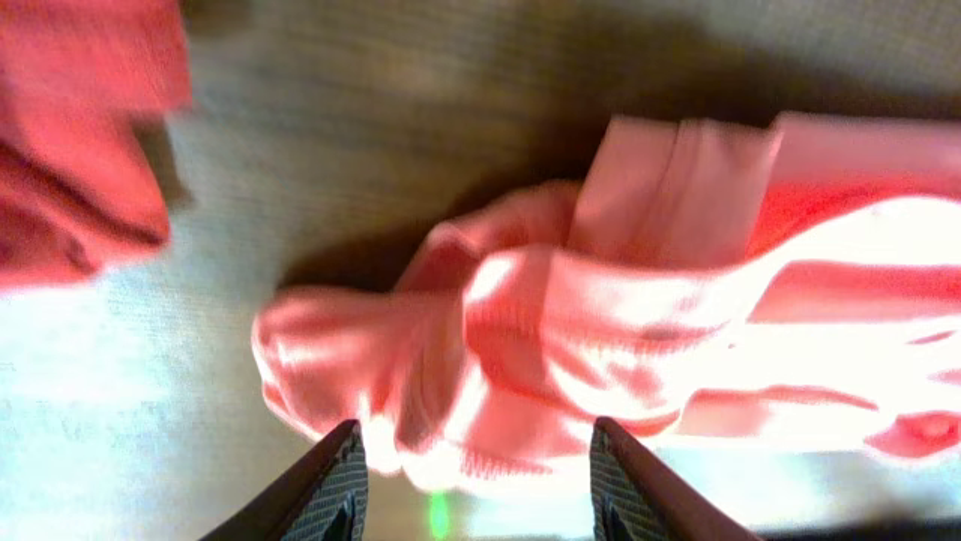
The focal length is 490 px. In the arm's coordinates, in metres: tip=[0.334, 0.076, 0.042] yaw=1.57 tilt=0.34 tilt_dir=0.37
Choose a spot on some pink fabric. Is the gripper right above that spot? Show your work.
Pink fabric: at (709, 298)
Where the gripper would land: (463, 330)
Offset right in the image ~ 0.050 m
Offset up in the image ~ 0.017 m
Image right, in the arm's axes = (cos(yaw), sin(yaw)) = (cos(1.57), sin(1.57)) = (0.001, 1.000)
Image up, in the arm's axes = (-sin(yaw), cos(yaw)) = (-1.000, 0.001)
Move = offset right * image right + offset up * image up = 0.050 * (0.001, 1.000) + 0.017 * (-1.000, 0.001) = (-0.017, 0.050) m
Goal = tip + move = (0.334, 0.076) + (-0.017, 0.050) = (0.317, 0.126) m
Distance to move = sqrt((-0.017)**2 + 0.050**2) = 0.053 m
Lined up (within 0.02 m)? 0.053 >= 0.02, so no
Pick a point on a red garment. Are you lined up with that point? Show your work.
Red garment: at (95, 77)
Where the gripper would land: (463, 330)
Offset right in the image ~ -0.055 m
Offset up in the image ~ 0.060 m
Image right, in the arm's axes = (cos(yaw), sin(yaw)) = (cos(1.57), sin(1.57)) = (0.001, 1.000)
Image up, in the arm's axes = (-sin(yaw), cos(yaw)) = (-1.000, 0.001)
Move = offset right * image right + offset up * image up = -0.055 * (0.001, 1.000) + 0.060 * (-1.000, 0.001) = (-0.060, -0.055) m
Goal = tip + move = (0.334, 0.076) + (-0.060, -0.055) = (0.274, 0.021) m
Distance to move = sqrt((-0.060)**2 + (-0.055)**2) = 0.081 m
Lined up (within 0.02 m)? 0.081 >= 0.02, so no
